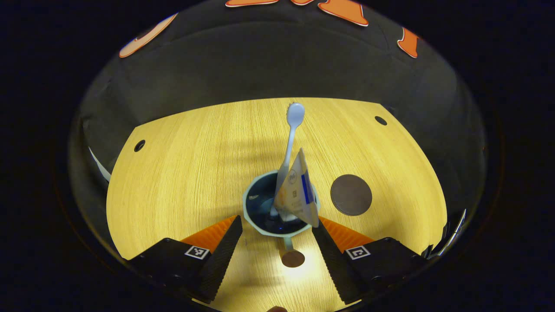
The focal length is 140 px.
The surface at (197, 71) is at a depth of 27 centimeters.
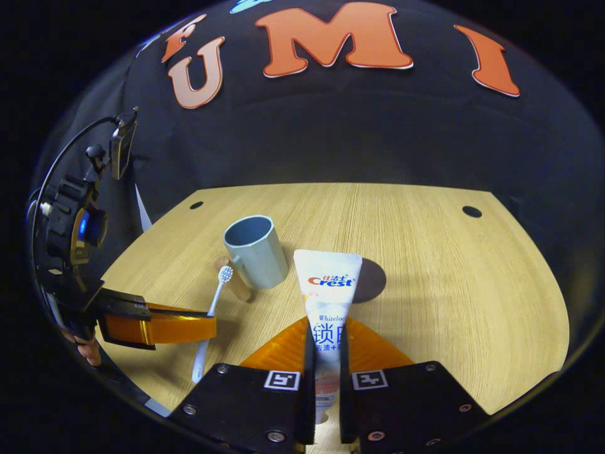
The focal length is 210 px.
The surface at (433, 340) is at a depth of 17 centimeters.
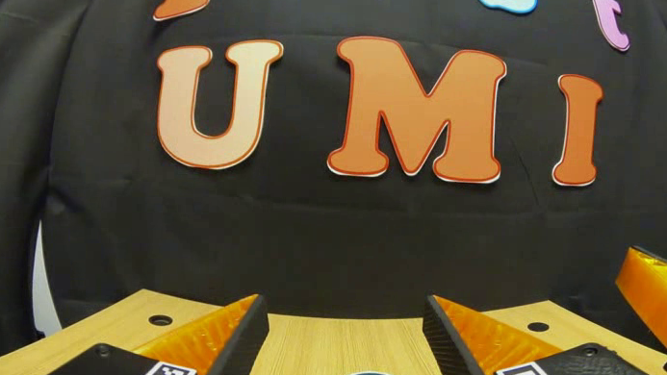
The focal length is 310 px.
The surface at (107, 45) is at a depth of 53 centimeters.
